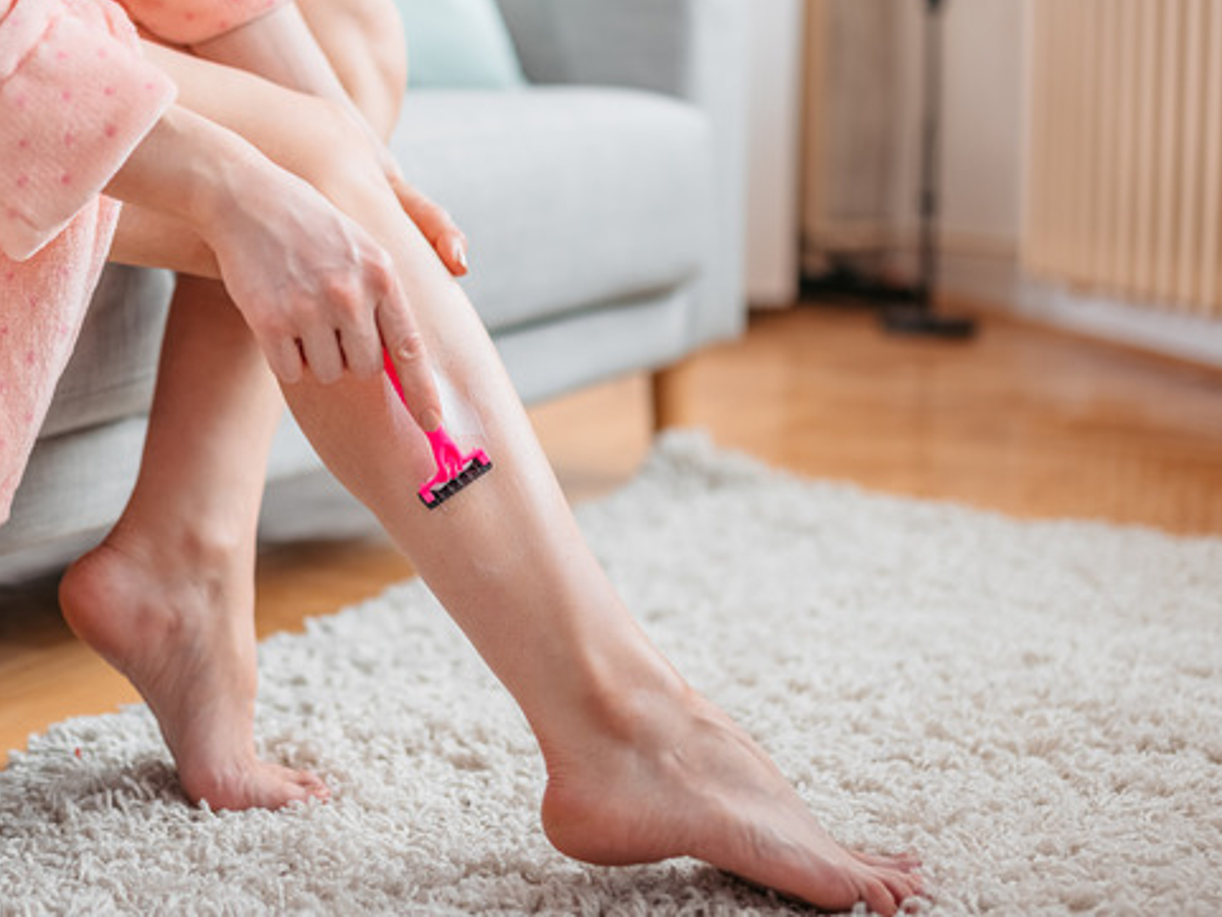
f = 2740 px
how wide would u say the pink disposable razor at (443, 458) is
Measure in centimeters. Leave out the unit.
4.0

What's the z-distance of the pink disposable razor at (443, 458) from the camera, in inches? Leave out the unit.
62.6

